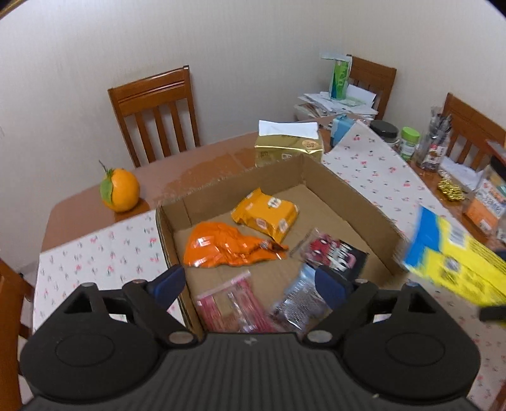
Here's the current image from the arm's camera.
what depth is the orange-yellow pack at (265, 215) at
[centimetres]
32.1 cm.
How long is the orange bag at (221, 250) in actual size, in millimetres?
136 mm.
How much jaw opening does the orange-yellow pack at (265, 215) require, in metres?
0.056 m.
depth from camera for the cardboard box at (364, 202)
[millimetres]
284 mm.
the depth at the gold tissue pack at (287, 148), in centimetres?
42.0 cm.
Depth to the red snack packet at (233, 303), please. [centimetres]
22.9 cm.
